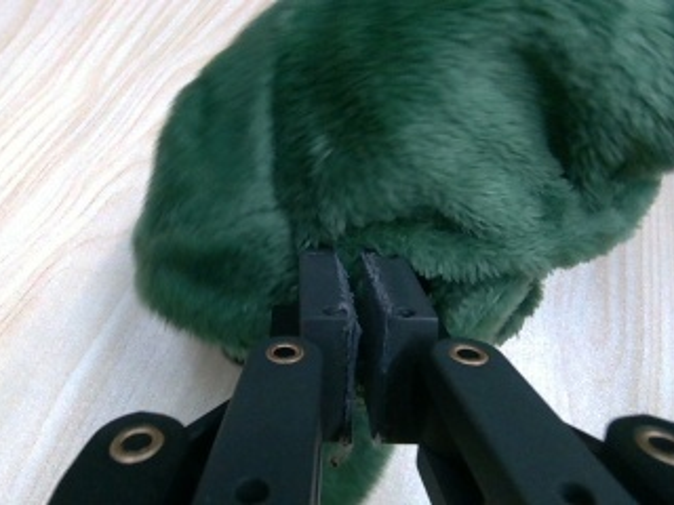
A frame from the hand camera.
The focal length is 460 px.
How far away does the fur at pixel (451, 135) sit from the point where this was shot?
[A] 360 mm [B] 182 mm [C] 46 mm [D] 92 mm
D
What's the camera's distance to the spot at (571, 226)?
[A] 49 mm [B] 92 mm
B
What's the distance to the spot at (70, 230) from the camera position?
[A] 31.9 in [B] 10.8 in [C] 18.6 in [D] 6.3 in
D
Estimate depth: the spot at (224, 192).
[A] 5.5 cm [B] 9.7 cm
B
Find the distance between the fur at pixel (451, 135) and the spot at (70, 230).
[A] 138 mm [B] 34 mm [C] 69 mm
A
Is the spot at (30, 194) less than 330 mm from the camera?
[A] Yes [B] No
A
